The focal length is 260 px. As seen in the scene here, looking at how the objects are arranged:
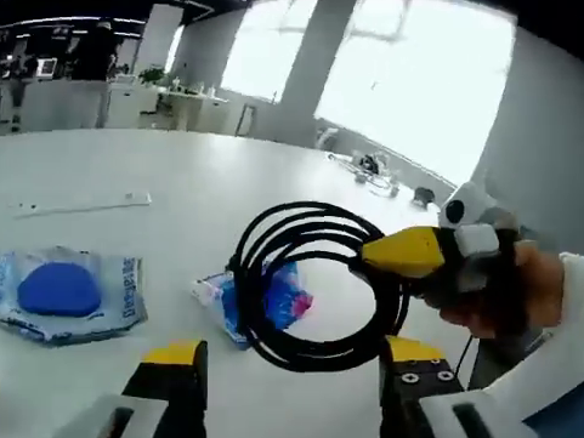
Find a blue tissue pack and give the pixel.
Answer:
[272,299]

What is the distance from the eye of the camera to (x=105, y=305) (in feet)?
0.66

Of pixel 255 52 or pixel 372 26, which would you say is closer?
pixel 372 26

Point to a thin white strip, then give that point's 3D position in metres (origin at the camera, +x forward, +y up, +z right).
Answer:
(85, 200), at (0.344, 0.037, -0.366)

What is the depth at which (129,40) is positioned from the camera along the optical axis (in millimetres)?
3250

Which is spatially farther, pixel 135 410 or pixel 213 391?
pixel 213 391

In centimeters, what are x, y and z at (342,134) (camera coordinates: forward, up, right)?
(244.9, 85.9, 51.1)

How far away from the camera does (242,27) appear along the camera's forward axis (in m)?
3.48

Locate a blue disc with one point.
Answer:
(62, 290)

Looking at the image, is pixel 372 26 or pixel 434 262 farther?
pixel 372 26

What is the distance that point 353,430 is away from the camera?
18.2 cm

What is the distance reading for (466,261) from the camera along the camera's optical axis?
12.7 cm

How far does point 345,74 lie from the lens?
2.40 m

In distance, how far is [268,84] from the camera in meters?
3.18

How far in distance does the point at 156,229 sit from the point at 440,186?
2146mm

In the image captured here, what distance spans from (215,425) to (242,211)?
40.1 centimetres

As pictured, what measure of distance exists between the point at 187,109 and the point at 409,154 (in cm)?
286.8

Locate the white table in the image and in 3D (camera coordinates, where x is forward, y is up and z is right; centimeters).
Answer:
(200, 165), at (66.3, 14.8, -25.0)

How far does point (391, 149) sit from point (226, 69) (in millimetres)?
3256

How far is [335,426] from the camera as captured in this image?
183 millimetres

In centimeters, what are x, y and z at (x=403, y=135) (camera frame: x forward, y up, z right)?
(210.2, 77.6, 101.9)
